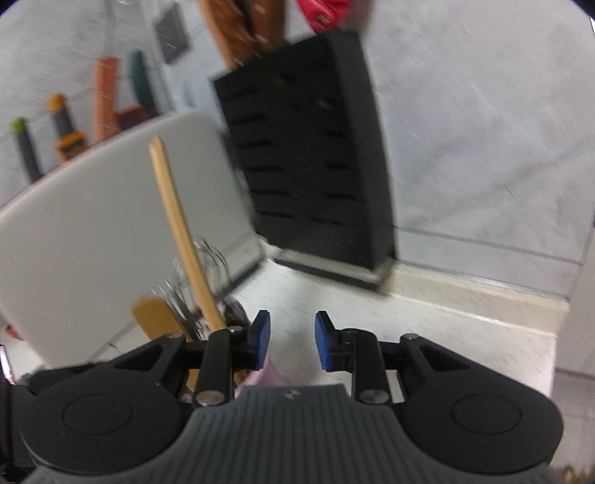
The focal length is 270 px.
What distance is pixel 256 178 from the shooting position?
0.995ft

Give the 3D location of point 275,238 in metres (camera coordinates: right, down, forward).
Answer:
(-0.021, -0.015, 0.346)

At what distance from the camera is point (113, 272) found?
0.276m

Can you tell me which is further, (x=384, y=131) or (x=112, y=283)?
(x=112, y=283)

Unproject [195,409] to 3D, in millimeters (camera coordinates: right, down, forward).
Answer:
(-21, 35, 51)

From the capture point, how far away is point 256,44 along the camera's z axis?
0.222 metres

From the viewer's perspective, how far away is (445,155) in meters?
0.205

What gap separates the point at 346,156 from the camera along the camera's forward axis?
21.5 cm

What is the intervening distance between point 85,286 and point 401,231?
35.7cm

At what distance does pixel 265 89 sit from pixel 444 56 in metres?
0.160

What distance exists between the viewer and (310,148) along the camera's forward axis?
0.235 metres

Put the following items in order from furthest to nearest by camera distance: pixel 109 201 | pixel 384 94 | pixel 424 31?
pixel 109 201, pixel 384 94, pixel 424 31

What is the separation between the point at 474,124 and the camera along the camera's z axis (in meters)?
0.172

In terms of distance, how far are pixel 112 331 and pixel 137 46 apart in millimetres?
462

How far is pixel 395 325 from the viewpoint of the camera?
283 millimetres

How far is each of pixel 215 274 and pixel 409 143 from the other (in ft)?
1.004

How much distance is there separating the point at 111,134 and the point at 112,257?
143mm

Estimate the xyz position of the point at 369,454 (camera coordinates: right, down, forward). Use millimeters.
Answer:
(14, 36, 39)

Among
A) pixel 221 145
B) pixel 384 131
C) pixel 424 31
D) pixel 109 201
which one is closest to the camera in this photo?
pixel 424 31

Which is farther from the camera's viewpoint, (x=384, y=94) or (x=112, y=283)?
(x=112, y=283)

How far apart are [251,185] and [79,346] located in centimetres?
29.1

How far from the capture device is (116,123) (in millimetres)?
256

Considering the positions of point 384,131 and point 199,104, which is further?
point 199,104
